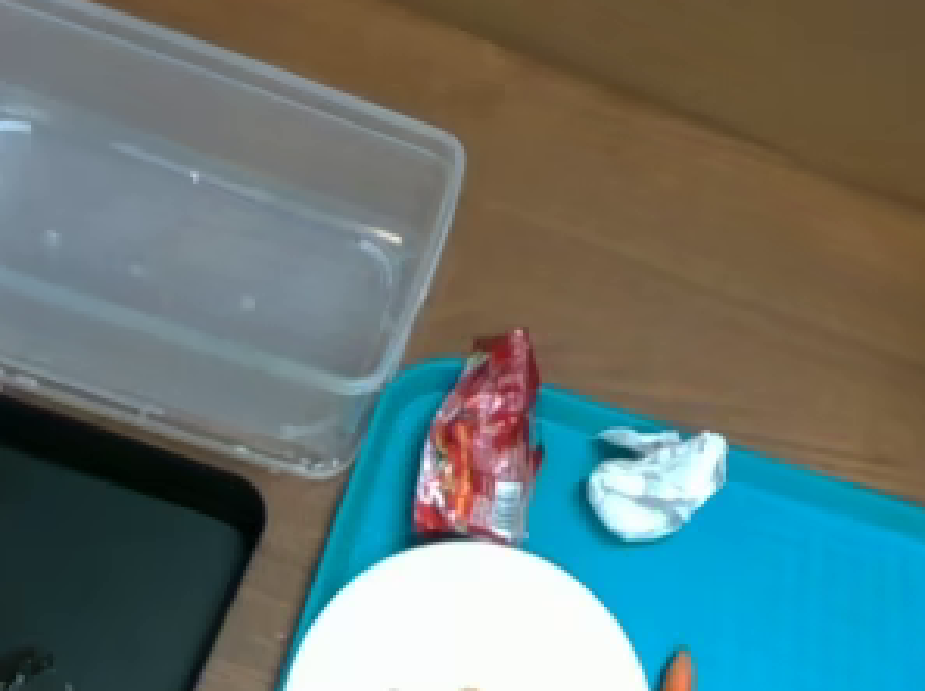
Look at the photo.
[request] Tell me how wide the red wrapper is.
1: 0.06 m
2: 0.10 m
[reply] 1
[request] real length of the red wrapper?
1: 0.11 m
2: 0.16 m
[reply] 1
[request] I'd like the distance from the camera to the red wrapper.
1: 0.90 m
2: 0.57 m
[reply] 2
